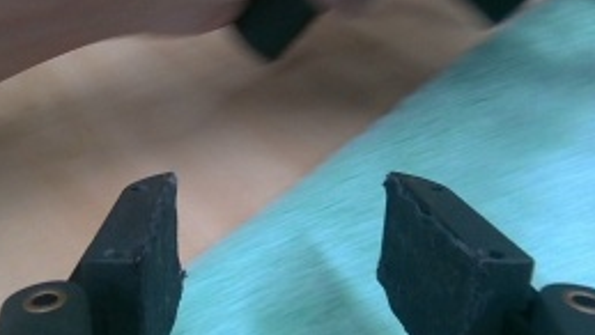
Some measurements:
### Give an estimate of the distance between the spot at pixel (435, 67) and the towel seen at (490, 138). (in centimeters) Leave out the unit.
3.9

### Give the depth of the spot at pixel (435, 67) relative to the camera. (in centimeters) Leave out the unit.
19.7

### Distance of the spot at pixel (189, 51) from the lens? (in centimeters) Leave out the unit.
21.6

### Camera-to-towel seen at (490, 138) range? (in centimeters) Leave out the unit.
17.3

### the depth at the spot at pixel (458, 315)? (in centimeters) Leave out the unit.
7.4

### Depth estimate for the spot at pixel (315, 154), please. (in centimeters) Leave out the unit.
17.6

### Answer this for the image: the spot at pixel (249, 145) closer to the camera than the spot at pixel (35, 8)?
No.

### Determine whether the spot at pixel (226, 115) is positioned at a distance of less than 42 cm from the camera.
Yes.

